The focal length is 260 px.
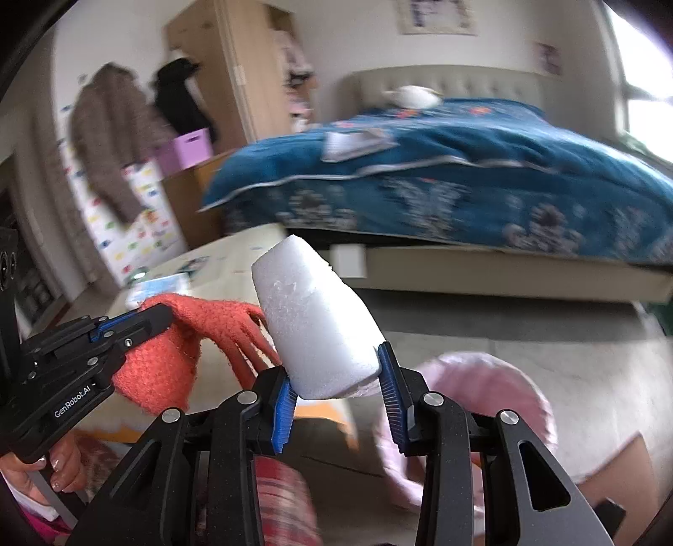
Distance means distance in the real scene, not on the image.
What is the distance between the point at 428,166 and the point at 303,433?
69.5cm

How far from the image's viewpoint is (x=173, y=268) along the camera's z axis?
0.516 m

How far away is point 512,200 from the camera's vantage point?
0.449 metres

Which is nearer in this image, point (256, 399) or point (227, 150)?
point (256, 399)

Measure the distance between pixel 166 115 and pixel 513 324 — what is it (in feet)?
7.285

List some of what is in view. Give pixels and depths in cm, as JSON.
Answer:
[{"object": "white foam block", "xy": [316, 319], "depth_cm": 9.0}, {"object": "pink bag", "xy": [496, 386], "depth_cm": 36.3}]

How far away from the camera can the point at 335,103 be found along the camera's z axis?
2097 mm

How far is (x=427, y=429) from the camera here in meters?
0.065

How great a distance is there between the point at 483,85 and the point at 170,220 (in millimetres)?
2738

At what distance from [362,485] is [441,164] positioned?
2.342 feet

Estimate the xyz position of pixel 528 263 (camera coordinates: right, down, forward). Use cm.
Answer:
(49.3, -5.8, 54.8)

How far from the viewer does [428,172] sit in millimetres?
484

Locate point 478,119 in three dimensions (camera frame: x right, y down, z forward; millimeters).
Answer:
(929, -1124, 1298)

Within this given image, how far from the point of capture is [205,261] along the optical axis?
50.2cm

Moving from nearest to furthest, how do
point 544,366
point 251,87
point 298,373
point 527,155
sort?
point 298,373 < point 527,155 < point 544,366 < point 251,87

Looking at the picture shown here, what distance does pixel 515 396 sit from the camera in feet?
1.076

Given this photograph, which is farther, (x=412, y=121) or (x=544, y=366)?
(x=412, y=121)

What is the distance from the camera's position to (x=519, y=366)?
587 mm
